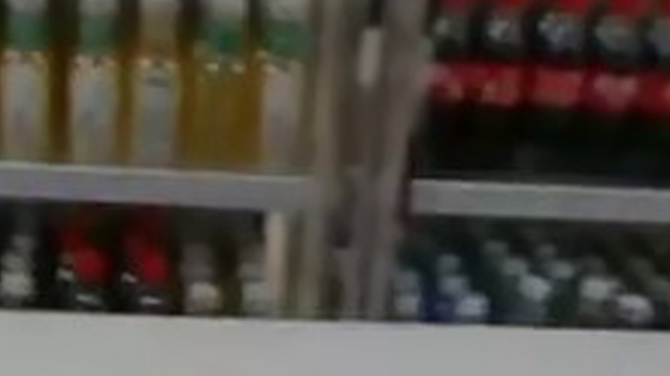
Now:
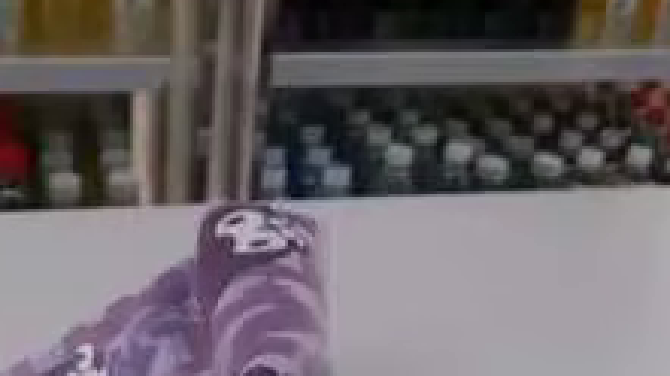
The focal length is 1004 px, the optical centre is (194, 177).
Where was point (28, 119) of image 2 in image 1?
[171, 231]
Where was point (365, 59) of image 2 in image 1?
[504, 190]
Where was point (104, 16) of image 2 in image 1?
[252, 137]
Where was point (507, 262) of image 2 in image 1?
out of view
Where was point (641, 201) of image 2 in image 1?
out of view
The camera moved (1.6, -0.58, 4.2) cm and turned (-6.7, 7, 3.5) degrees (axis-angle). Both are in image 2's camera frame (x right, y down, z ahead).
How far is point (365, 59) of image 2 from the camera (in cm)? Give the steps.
In image 1: (504, 190)
Lens distortion: small
Without the rotation = (504, 190) rotated by (6.7, -7, -3.5) degrees = (372, 59)
Disparity in x = 372 − 365 = 7 px, too small to triangulate
Estimated depth ≈ 116.6 cm
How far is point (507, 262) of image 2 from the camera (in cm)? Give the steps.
In image 1: out of view, so can't triangulate
Estimated depth ≈ 56.4 cm
